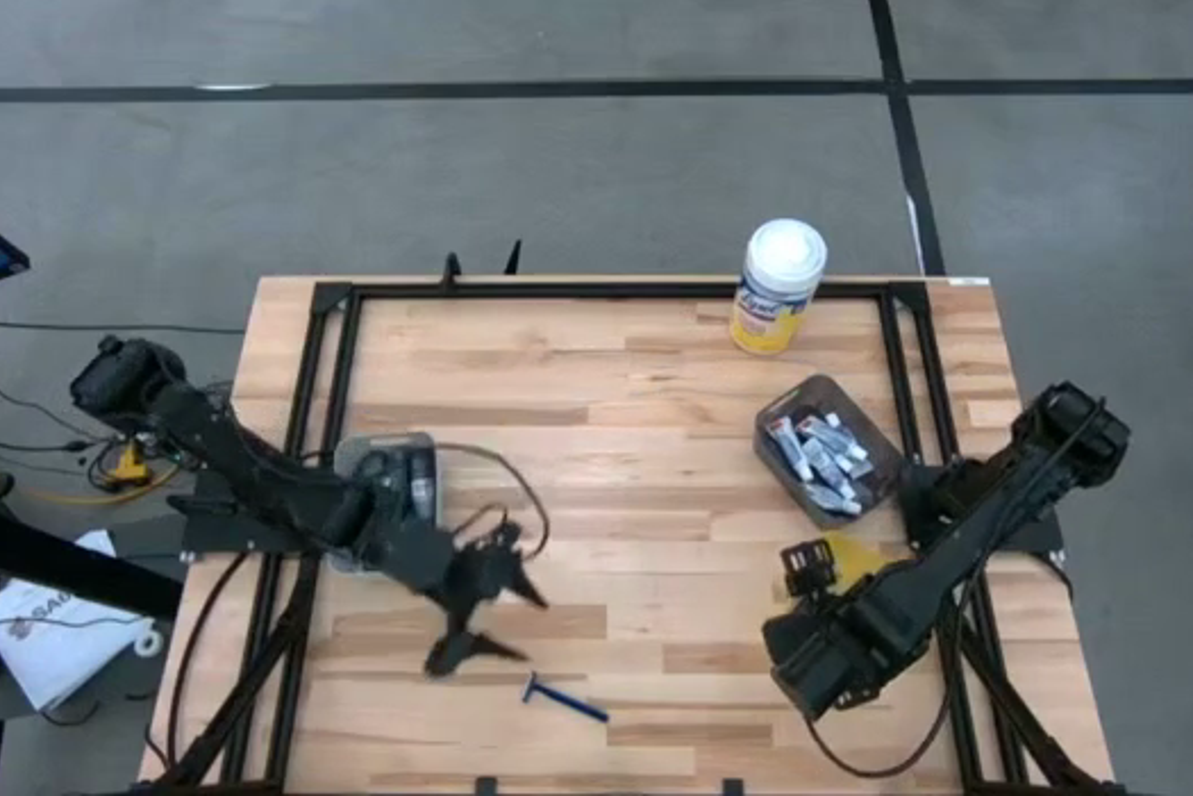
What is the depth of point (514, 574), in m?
0.805
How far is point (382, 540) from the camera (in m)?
0.667
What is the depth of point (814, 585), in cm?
81.2
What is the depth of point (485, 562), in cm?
72.4
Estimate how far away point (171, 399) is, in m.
0.669
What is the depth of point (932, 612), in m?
0.620
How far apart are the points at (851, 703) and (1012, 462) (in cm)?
32.4
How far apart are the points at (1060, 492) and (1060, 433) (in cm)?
7.8
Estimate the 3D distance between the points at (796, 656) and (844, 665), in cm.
4.7
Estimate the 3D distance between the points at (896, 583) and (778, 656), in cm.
19.2
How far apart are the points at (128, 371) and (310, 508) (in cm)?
21.7
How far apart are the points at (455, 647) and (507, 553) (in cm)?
12.3
